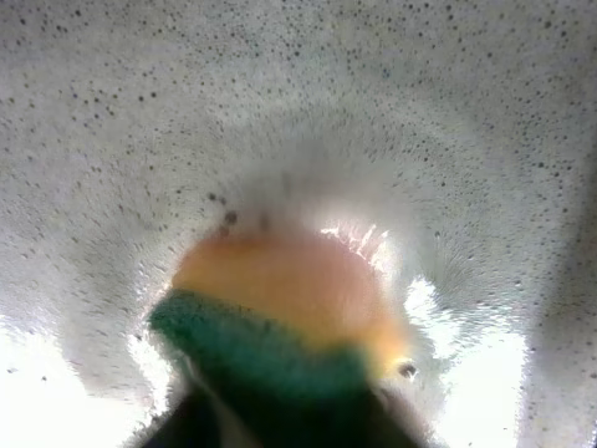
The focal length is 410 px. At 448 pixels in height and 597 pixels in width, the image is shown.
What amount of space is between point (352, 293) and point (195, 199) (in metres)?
0.039

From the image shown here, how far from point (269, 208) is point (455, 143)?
41 millimetres

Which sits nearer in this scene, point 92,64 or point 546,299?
point 92,64

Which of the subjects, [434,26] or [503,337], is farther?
[503,337]

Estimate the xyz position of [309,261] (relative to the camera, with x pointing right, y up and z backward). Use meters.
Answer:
(0.002, -0.008, -0.086)

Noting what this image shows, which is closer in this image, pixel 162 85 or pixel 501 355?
pixel 162 85

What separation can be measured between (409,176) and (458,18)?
0.031 meters

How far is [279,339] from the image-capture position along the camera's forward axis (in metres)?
0.082

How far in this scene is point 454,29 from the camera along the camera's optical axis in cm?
7.7

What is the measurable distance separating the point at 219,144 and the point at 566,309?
0.089 meters

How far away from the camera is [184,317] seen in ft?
0.281

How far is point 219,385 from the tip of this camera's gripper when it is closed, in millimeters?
20

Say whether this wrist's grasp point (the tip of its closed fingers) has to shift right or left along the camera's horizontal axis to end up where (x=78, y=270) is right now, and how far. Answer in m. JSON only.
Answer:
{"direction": "left", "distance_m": 0.044}

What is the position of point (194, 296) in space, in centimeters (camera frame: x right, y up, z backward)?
(-2.2, -1.6, -8.6)

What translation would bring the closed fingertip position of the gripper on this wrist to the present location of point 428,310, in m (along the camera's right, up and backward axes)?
(0.034, 0.014, 0.000)

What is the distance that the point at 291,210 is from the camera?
0.086 meters

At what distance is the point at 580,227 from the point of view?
0.091m

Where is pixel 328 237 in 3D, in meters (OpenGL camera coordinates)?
(0.007, -0.003, -0.088)

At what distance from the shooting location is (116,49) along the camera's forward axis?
74mm

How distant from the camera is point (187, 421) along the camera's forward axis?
0.205ft

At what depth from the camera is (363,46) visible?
3.09 inches

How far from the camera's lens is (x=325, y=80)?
0.261 ft

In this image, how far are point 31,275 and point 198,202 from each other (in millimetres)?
40

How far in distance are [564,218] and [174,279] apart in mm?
87
